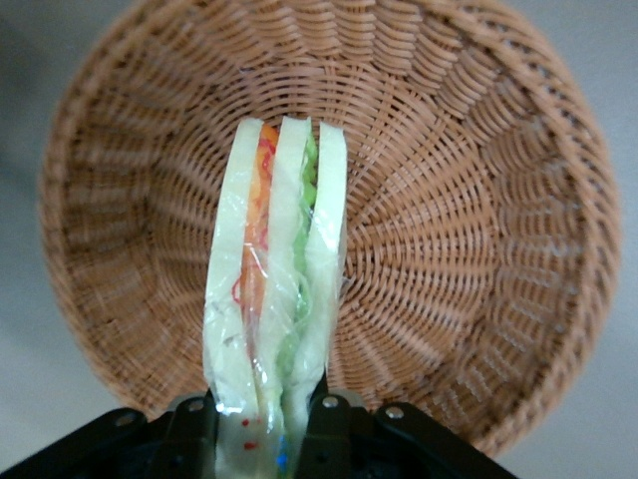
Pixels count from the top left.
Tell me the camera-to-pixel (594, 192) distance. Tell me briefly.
The range from the camera to pixel (594, 192) is 6.5 inches.
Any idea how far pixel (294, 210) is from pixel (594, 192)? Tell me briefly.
The direct distance between pixel (294, 210) and pixel (594, 192) works out to 5.2 inches.
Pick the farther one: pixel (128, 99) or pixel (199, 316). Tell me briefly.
Between pixel (128, 99) and pixel (199, 316), the object deeper in the scene is pixel (199, 316).
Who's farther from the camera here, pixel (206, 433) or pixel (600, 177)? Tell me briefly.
Depth comparison of pixel (206, 433) and pixel (600, 177): the farther is pixel (600, 177).
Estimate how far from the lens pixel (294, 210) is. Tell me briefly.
Pixel (294, 210) sits 5.1 inches from the camera.
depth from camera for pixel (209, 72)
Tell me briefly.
Relative to the camera, pixel (209, 72) sits at a depth of 8.2 inches.
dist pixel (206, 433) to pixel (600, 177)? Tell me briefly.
The straight-line distance between pixel (206, 433) and pixel (600, 177) is 7.1 inches.
